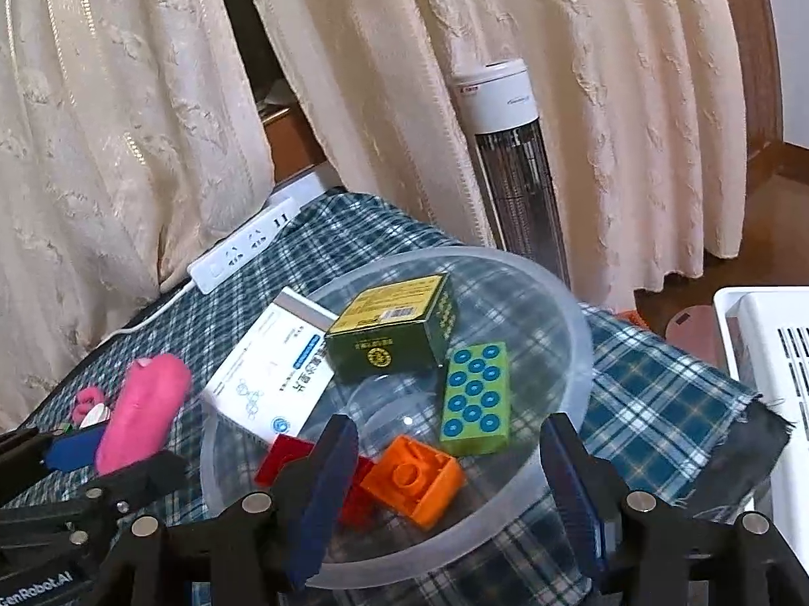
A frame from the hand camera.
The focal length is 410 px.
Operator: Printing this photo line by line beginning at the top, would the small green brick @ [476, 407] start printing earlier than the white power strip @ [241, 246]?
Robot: No.
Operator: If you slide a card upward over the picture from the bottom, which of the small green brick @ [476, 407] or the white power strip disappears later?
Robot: The white power strip.
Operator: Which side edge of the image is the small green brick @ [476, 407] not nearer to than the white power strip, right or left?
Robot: Left.
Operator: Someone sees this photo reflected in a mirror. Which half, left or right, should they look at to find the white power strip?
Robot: Right.
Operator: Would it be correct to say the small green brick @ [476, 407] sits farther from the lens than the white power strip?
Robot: No.
